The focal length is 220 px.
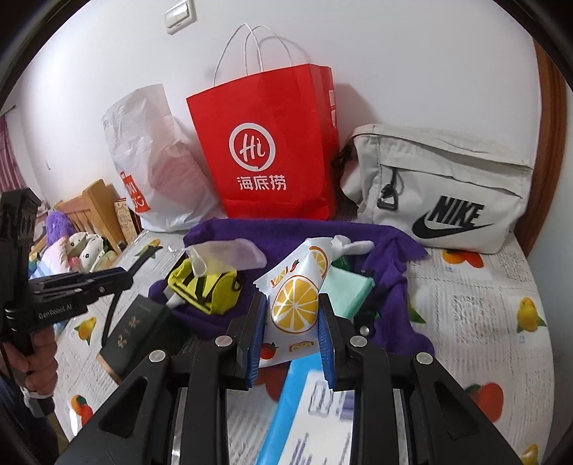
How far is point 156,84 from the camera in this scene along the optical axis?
0.274m

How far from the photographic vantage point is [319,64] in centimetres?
30.2

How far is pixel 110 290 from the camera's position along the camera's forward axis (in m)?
0.151

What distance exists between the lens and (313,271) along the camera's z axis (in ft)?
0.385

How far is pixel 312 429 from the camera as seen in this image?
120 mm

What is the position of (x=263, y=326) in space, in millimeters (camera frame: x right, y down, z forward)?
(-14, 40, 102)

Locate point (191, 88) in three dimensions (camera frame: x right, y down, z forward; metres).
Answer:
(-0.234, -0.363, 0.383)

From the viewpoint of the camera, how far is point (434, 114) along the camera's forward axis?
293 millimetres

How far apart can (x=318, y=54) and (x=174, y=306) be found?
1.598ft

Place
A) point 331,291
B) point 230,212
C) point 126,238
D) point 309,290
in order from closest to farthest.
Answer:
point 309,290, point 331,291, point 230,212, point 126,238

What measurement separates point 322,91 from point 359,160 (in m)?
0.120

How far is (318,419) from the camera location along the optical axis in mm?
126

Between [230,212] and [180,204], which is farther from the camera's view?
[230,212]

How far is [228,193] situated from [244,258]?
0.539ft

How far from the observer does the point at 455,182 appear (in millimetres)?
239

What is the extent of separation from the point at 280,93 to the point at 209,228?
0.875ft

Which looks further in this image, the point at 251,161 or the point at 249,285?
the point at 251,161

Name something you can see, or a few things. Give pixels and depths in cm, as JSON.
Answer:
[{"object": "lemon-print snack sachet", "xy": [297, 297], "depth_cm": 10.8}]
